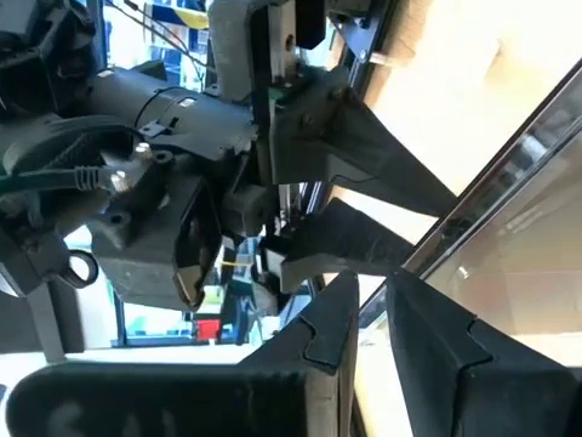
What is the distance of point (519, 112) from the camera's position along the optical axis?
24.4 centimetres

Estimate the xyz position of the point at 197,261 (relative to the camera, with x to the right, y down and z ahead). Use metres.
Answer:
(-0.039, 0.018, 0.172)

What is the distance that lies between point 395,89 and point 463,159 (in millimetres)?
142

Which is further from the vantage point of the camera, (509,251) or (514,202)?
(509,251)

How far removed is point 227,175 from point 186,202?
21mm

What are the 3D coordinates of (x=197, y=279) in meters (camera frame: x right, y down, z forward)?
(-0.040, 0.026, 0.173)

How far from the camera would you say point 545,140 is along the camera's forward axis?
13.2 centimetres

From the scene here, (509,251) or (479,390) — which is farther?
(509,251)

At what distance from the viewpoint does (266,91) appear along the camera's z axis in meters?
0.153

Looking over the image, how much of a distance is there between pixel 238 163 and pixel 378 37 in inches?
13.25

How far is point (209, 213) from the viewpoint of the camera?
0.576ft

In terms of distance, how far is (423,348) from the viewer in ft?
0.248

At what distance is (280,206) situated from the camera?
204 mm

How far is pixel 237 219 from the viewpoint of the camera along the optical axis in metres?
0.177

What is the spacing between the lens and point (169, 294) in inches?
6.48

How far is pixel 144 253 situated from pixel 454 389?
0.414 feet

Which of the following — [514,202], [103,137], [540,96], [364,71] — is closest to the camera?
[514,202]

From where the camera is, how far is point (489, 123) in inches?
10.66

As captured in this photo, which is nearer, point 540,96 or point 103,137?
point 103,137

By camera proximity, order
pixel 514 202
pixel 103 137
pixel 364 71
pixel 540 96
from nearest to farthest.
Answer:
pixel 514 202, pixel 103 137, pixel 540 96, pixel 364 71

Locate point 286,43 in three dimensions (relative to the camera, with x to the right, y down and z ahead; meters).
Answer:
(-0.001, -0.066, 0.149)

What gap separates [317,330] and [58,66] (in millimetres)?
187

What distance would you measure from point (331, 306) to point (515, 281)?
203 mm
